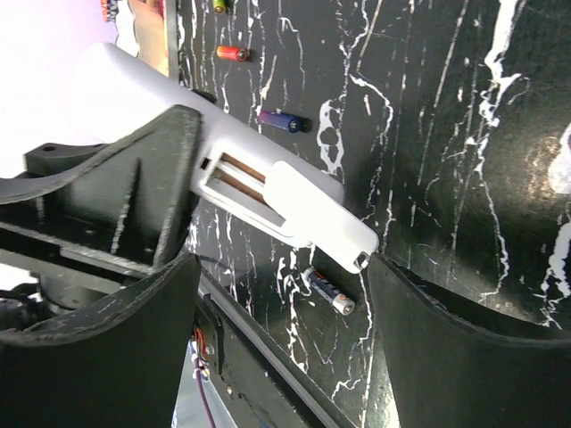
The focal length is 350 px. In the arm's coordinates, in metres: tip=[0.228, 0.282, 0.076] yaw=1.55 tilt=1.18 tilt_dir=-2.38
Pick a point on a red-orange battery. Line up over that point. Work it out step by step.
Red-orange battery: at (227, 53)
Where the gripper would land: (335, 254)
Error right in the image: about -0.172 m
Error up in the image: about 0.135 m
Image right, in the arm's axes = (cos(yaw), sin(yaw)) = (cos(1.55), sin(1.55)) = (0.021, 1.000)
Image up, in the arm's axes = (-sin(yaw), cos(yaw)) = (-1.000, 0.021)
Move = error right * image right + error up * image up = -0.172 * (0.021, 1.000) + 0.135 * (-1.000, 0.021) = (-0.139, -0.169) m
New position = tip + move = (0.228, 0.282) + (-0.139, -0.169) = (0.089, 0.113) m
Length of the move = sqrt((-0.139)^2 + (-0.169)^2) = 0.219 m
Lined up to begin with (within 0.02 m)? 0.219 >= 0.02, so no
